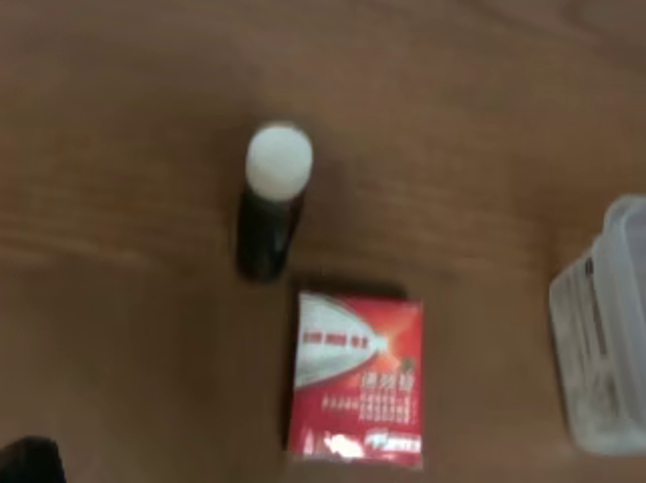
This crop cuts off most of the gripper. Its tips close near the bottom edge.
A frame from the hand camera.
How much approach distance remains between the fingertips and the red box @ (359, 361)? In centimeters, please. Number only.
21.1
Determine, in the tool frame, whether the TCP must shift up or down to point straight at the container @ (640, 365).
down
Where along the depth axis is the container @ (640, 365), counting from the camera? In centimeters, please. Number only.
31.0
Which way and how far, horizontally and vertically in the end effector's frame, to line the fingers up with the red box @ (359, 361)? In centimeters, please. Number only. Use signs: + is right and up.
-0.1, -14.0
